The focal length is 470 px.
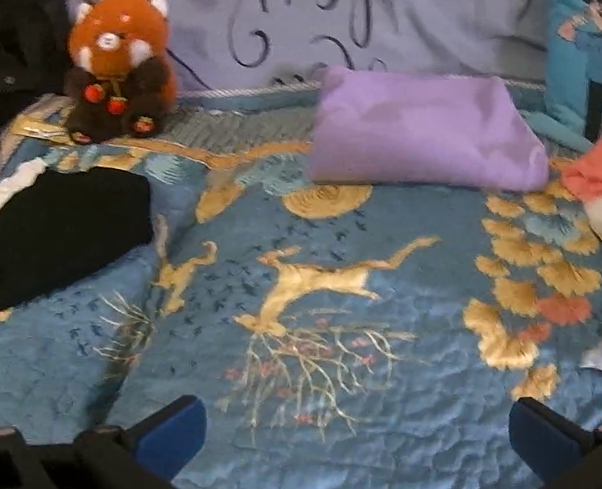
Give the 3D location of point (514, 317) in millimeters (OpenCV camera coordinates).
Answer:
(179, 60, 366)

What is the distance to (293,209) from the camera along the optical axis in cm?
51.0

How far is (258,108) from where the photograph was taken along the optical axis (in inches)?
29.18

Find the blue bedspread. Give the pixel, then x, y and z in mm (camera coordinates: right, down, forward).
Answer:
(327, 314), at (22, 60, 400)

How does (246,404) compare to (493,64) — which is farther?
(493,64)

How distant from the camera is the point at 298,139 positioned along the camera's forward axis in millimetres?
612

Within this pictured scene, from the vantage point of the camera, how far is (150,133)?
669 millimetres

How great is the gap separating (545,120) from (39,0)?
87.2 centimetres

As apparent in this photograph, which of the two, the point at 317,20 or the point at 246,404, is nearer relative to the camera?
the point at 246,404

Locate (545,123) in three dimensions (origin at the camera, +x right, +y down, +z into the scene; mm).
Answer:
(321, -169, 556)

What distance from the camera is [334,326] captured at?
39.0cm

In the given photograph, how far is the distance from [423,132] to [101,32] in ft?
1.528

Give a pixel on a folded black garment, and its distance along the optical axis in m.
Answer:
[54,232], 0.509 m

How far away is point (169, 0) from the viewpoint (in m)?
0.705

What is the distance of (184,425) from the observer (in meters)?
0.119

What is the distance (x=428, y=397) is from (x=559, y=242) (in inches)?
8.72

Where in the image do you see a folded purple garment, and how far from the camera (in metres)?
(422,136), 0.500 metres

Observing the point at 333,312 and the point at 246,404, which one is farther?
the point at 333,312

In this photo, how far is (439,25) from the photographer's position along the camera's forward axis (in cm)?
62.7

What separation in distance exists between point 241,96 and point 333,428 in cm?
57.4

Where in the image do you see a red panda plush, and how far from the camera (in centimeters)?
[120, 66], 61.7 centimeters
